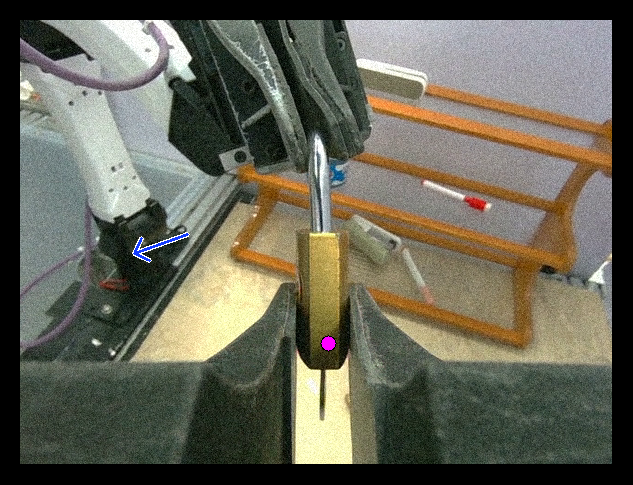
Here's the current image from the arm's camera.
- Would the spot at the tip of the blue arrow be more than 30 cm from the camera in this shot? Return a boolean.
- True
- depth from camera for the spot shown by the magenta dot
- Approx. 12.4 cm.
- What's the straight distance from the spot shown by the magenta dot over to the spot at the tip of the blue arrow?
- Approx. 52.1 cm.
